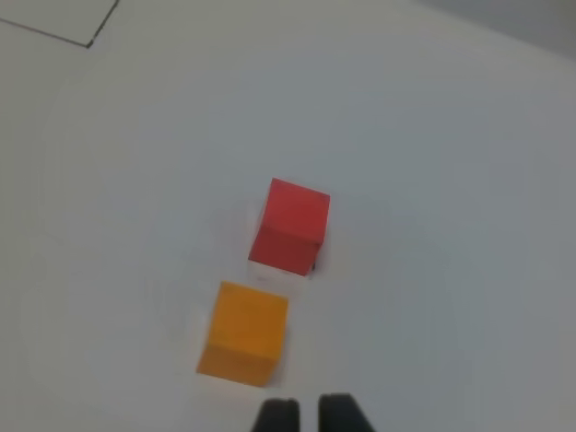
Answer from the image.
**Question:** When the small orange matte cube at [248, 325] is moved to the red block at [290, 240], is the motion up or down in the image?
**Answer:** up

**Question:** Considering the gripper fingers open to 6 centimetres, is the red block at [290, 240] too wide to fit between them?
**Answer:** Nope.

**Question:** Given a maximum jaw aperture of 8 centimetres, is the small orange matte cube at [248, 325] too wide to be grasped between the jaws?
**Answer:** Nope.

